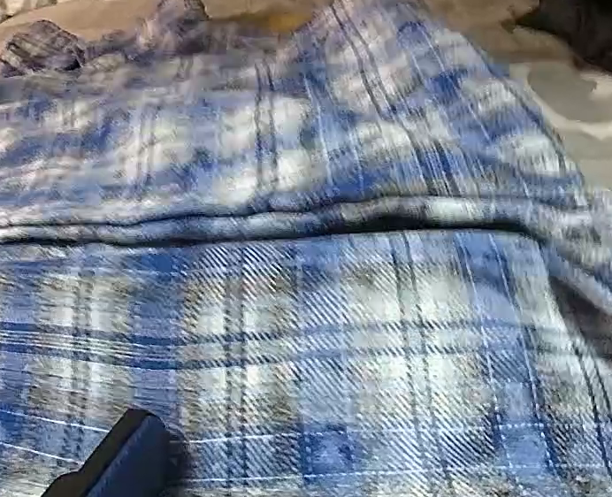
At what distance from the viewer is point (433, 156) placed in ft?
0.521

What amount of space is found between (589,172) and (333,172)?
0.365 ft

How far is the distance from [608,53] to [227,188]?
0.256m

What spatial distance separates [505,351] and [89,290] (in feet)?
0.360

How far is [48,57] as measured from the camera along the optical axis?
416mm

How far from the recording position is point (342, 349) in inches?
4.90

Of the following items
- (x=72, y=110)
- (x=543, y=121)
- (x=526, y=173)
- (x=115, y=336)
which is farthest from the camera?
(x=72, y=110)

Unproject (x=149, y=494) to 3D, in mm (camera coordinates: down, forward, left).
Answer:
(48, 98, 33)

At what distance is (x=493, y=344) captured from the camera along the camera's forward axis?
0.390ft

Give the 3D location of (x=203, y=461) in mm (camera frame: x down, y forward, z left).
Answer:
(46, 111, 23)

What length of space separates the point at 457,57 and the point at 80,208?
17.1cm

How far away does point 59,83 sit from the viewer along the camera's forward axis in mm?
334

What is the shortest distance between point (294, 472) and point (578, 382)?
6.7cm

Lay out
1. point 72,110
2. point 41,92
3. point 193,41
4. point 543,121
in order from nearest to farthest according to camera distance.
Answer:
point 543,121, point 72,110, point 41,92, point 193,41

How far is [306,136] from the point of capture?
198 mm

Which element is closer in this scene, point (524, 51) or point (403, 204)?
point (403, 204)

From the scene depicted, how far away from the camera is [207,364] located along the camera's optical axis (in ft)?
0.424

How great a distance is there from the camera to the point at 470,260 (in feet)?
0.443

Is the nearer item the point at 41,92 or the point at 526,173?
the point at 526,173

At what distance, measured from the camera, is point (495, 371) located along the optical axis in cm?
11.5

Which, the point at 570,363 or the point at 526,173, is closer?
the point at 570,363

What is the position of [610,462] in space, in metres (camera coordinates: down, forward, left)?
(0.046, 0.094, -0.062)

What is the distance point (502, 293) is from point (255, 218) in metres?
0.078
